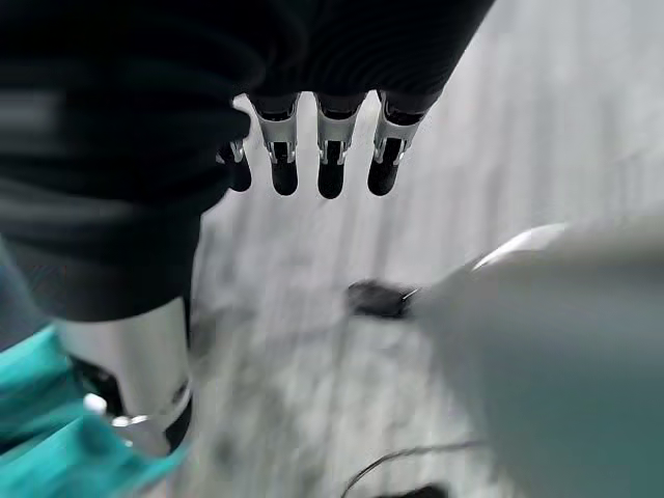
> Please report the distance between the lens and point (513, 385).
15.3 centimetres
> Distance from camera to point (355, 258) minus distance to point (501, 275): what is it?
40.8 centimetres
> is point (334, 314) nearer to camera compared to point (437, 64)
no
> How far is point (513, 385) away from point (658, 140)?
76.9 centimetres
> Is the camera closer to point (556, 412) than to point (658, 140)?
yes
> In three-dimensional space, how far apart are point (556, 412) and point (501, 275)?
7.4 centimetres
